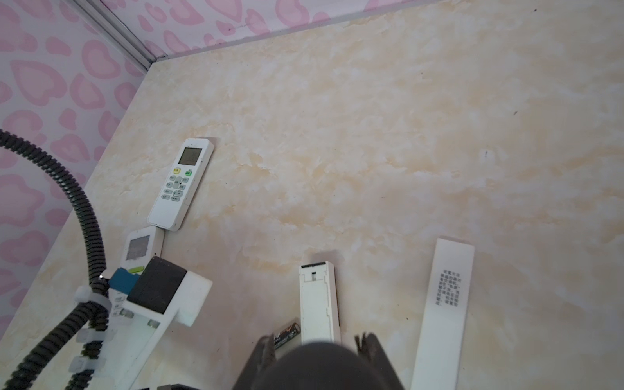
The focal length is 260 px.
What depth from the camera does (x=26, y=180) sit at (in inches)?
19.22

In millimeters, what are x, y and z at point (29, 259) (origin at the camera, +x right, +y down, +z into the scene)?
(-532, 114, 498)

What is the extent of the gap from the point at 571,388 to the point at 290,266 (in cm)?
22.4

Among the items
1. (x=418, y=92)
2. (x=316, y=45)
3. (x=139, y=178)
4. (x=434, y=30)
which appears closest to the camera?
(x=418, y=92)

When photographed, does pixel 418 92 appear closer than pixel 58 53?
Yes

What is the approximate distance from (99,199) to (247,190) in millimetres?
313

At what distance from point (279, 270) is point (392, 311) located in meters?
0.12

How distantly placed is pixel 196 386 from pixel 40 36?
636mm

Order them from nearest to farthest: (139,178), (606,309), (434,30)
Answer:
(606,309) → (434,30) → (139,178)

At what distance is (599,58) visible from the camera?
239mm

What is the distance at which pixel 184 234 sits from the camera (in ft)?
1.15

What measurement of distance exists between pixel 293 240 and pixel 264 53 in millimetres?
319

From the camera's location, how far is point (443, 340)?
19.7 centimetres

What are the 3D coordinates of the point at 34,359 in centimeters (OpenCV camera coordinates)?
(-14.0, 7.8, 13.2)

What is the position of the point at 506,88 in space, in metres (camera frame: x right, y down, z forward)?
(0.193, -0.099, 0.262)

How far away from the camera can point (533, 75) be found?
0.842 feet

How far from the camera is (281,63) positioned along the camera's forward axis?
1.370ft

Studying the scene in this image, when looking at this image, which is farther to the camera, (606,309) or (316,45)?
(316,45)

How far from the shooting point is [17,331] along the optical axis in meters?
0.41

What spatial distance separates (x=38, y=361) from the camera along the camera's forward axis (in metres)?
0.13

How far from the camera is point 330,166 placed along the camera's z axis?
305 mm

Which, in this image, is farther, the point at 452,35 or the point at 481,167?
the point at 452,35

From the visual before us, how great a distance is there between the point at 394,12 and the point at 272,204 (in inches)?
11.76
